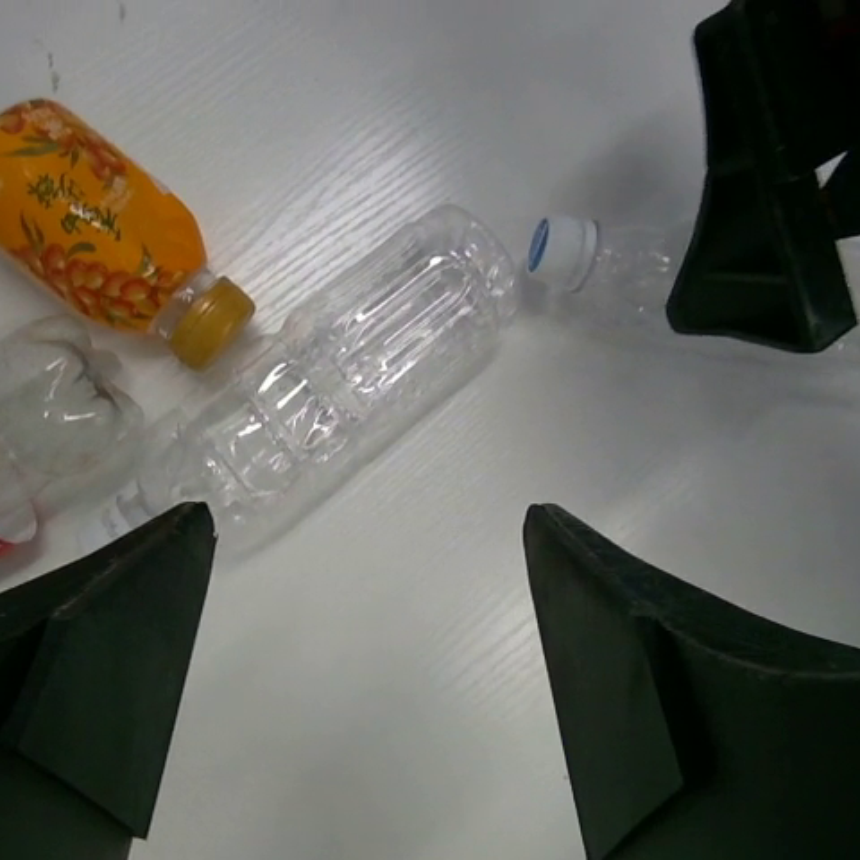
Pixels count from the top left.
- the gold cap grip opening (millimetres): 22
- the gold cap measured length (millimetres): 38
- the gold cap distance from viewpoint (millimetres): 288
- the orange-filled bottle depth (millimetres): 258
